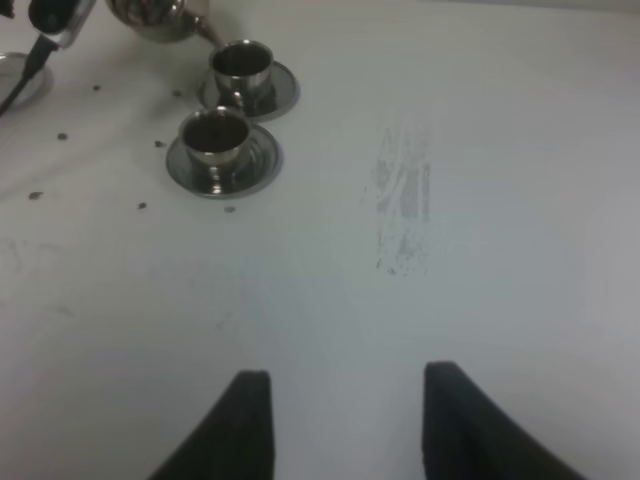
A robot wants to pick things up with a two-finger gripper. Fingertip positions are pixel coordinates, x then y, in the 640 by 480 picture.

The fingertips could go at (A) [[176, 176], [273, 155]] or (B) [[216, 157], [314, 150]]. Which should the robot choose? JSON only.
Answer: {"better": "A", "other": "finger_hits_object"}

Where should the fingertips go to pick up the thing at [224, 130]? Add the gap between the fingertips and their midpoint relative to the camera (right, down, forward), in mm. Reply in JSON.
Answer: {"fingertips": [[168, 165], [268, 162]], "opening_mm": 84, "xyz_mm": [-87, -65, 513]}

